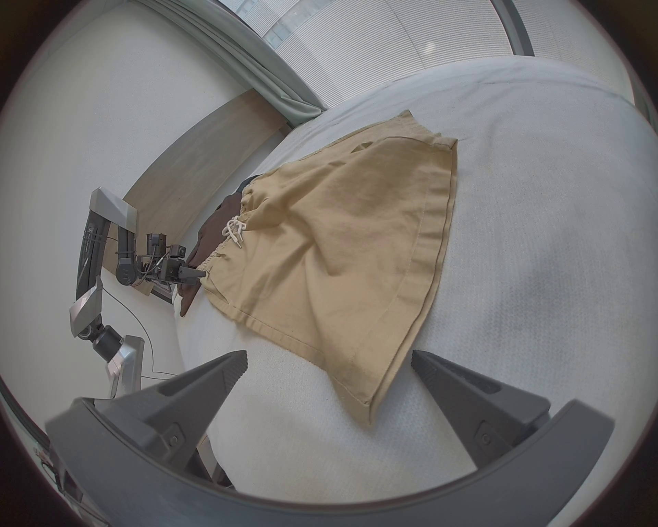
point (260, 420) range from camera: 12.4 cm
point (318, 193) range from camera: 18.9 cm
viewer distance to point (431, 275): 10.9 cm
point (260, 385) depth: 14.6 cm
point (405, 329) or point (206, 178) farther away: point (206, 178)
